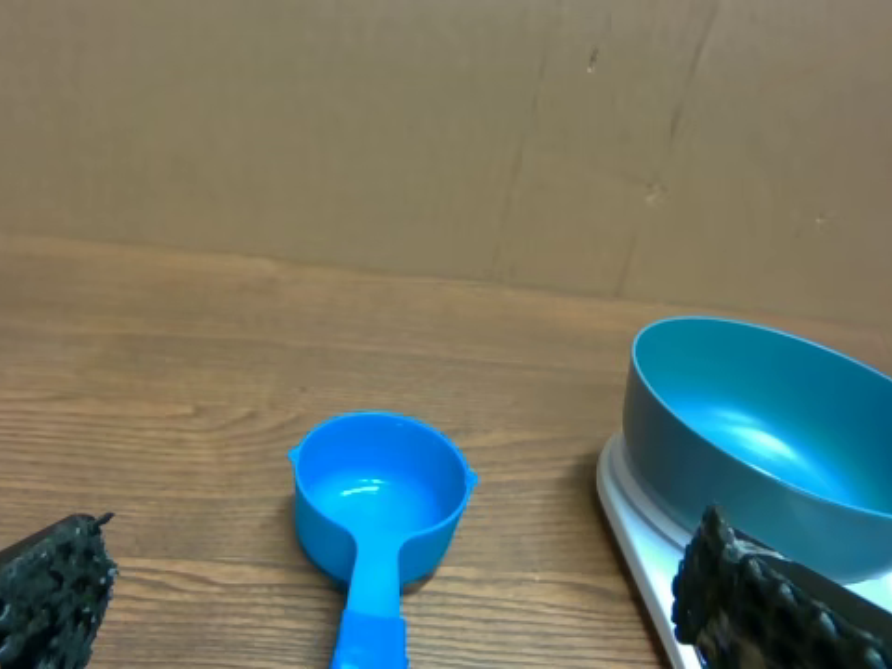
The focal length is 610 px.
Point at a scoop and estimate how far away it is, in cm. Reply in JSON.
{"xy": [374, 511], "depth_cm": 32.5}
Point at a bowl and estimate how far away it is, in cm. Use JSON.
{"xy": [805, 446], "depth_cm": 36.4}
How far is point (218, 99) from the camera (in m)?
0.523
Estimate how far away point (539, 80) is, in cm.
54.4
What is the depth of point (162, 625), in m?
0.257
